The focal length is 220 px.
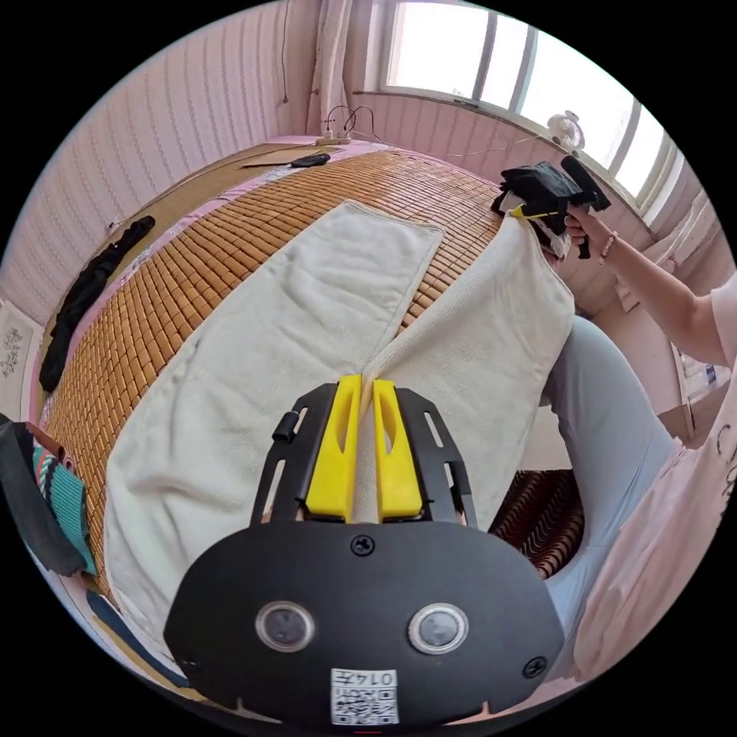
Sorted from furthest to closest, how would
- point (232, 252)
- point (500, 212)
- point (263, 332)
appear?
point (500, 212) > point (232, 252) > point (263, 332)

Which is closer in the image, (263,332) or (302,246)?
(263,332)

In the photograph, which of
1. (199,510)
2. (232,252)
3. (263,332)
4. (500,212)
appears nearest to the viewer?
(199,510)

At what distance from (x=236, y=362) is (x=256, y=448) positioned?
117 mm

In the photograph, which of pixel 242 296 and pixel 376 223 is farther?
pixel 376 223

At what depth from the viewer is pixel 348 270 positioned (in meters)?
0.324

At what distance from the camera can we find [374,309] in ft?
0.971

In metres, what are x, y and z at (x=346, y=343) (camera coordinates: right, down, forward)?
(-0.030, -0.041, 0.274)

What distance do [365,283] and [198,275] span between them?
0.338 metres

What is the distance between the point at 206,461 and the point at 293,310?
0.229 meters

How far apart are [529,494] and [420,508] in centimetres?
51.5

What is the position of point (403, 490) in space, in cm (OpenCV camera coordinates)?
(1.1, 3.9, 6.7)

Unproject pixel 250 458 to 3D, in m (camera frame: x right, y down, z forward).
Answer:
(-0.134, 0.093, 0.211)

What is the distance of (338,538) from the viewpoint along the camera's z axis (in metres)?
0.047

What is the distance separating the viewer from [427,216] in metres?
0.422

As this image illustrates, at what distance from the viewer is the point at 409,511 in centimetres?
6.1

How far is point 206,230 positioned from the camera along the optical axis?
38.2 centimetres

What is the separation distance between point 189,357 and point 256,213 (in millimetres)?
411

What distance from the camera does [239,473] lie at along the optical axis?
202 millimetres

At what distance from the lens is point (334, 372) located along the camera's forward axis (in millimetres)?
258

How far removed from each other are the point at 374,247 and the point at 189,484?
1.498ft

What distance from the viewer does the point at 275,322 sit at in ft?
0.921

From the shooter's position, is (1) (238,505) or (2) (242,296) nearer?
(1) (238,505)
